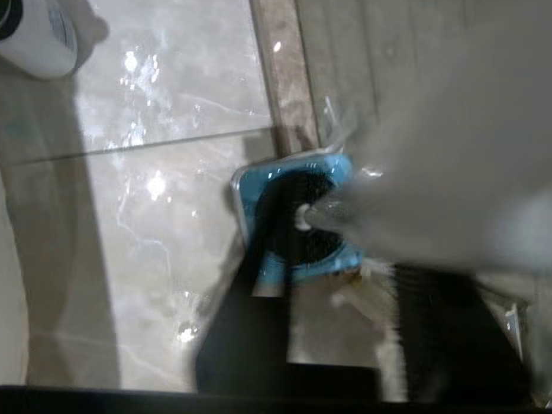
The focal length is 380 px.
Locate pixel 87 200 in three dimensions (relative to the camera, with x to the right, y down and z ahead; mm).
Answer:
(-210, -7, 444)

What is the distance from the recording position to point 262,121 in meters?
0.473

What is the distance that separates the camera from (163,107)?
1.479 ft

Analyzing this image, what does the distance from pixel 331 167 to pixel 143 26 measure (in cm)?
28.5

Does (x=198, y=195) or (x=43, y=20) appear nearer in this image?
(x=43, y=20)

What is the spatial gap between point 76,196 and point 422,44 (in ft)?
1.486

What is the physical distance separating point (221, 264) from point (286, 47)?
0.875 ft

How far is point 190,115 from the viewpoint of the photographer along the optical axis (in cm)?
45.7

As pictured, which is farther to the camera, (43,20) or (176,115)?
(176,115)

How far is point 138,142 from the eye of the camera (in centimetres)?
44.8

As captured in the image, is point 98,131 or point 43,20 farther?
point 98,131

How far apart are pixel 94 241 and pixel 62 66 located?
7.40 inches

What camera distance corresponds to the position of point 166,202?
46.0cm

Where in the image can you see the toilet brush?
(296, 222)

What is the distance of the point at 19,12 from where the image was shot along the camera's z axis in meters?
0.297

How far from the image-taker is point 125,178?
44.9 cm

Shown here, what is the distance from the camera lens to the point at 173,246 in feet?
1.531

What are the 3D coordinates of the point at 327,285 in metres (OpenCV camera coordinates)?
(0.069, 0.106, 0.507)
